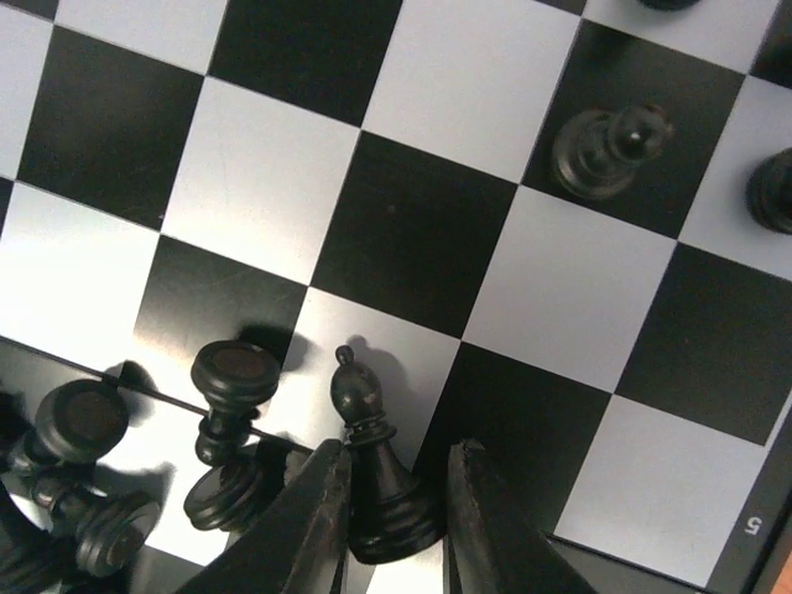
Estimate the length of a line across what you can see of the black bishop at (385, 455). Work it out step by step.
Physical span ≈ 3.2 cm
Endpoints: (375, 375), (398, 559)
Span in the image = √((398 - 375)² + (559 - 375)²) = 185 px
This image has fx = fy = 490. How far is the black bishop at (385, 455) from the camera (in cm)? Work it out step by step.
Distance = focal length · physical span / span in the image = 490 · 3.2 / 185 = 8.5 cm
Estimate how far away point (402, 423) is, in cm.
9.7
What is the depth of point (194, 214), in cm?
9.5
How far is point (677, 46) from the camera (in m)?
0.09
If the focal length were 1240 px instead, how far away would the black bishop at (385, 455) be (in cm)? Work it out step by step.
Distance = focal length · physical span / span in the image = 1240 · 3.2 / 185 = 21.4 cm
